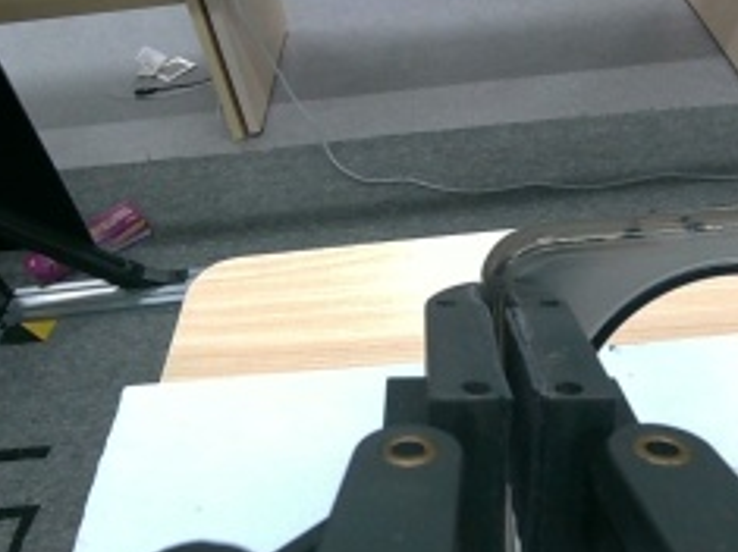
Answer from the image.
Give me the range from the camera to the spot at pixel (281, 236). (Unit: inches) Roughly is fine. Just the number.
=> 55
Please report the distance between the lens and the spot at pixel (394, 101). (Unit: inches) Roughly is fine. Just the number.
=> 68
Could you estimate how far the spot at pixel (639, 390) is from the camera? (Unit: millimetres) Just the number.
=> 243
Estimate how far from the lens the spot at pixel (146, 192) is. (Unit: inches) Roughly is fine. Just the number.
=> 63
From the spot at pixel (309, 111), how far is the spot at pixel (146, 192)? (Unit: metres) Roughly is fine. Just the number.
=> 0.44
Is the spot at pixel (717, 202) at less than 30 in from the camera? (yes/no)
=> no
